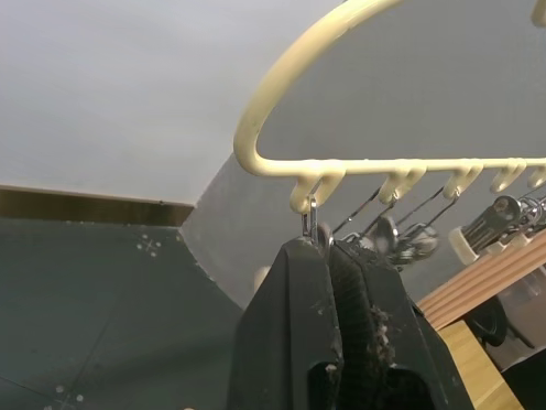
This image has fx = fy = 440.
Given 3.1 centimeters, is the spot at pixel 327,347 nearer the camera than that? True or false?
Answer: false
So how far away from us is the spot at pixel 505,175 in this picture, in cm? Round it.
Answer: around 16 centimeters
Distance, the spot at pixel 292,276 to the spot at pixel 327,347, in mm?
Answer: around 16 millimeters
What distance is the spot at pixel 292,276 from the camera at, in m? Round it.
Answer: around 0.07 meters
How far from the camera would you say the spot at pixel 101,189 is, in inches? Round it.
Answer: around 39 inches
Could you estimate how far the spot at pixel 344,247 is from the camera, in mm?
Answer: around 88 millimeters
